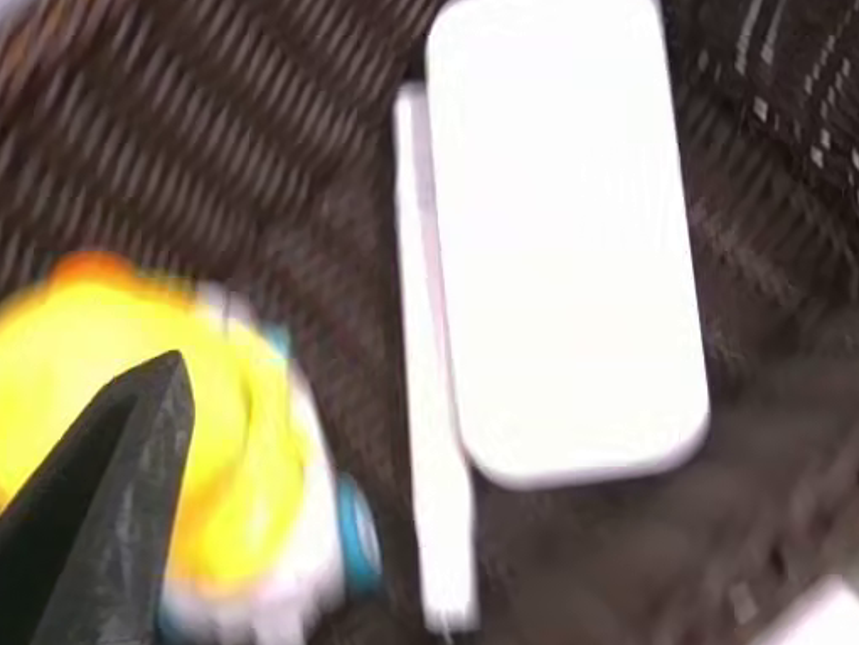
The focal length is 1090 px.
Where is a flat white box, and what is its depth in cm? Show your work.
Location: (568, 226)
Edges: (441, 242), (687, 213)
Span in pixels = √((687 - 441)² + (242 - 213)²) = 248 px
Actual span ≈ 6.1 cm
Depth = focal length · actual span / span in pixels = 1090 · 6.1 / 248 = 26.8 cm
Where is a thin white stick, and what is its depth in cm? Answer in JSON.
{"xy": [430, 378], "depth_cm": 28.9}
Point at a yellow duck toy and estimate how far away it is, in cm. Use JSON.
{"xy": [240, 453], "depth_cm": 22.0}
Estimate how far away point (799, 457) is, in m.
0.215
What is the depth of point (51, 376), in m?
0.187
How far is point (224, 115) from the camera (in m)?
0.278
